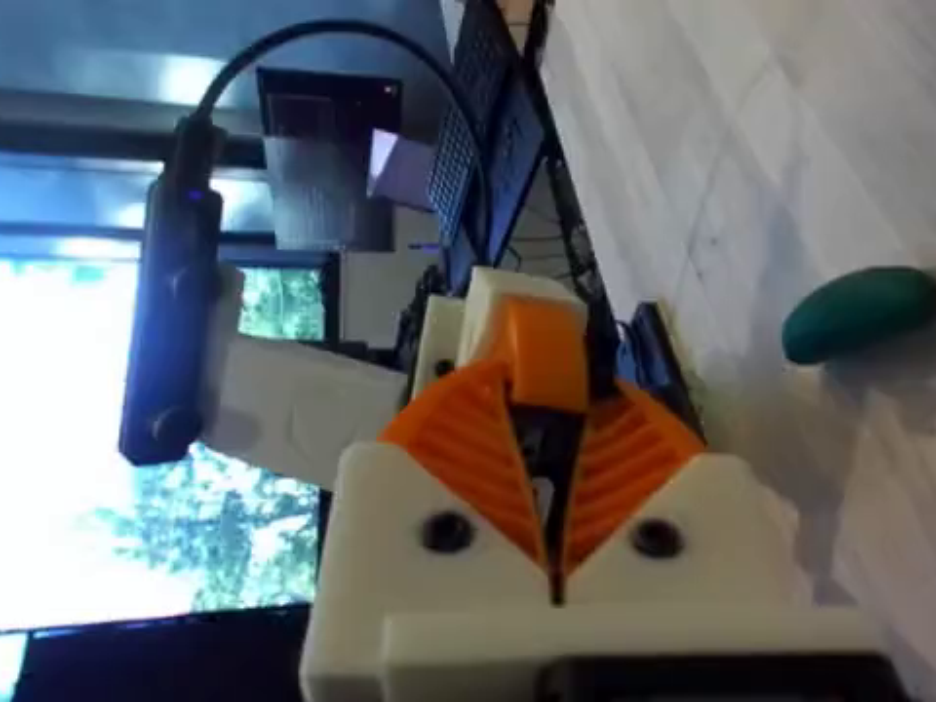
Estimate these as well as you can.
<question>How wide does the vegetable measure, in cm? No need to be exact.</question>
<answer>3 centimeters</answer>
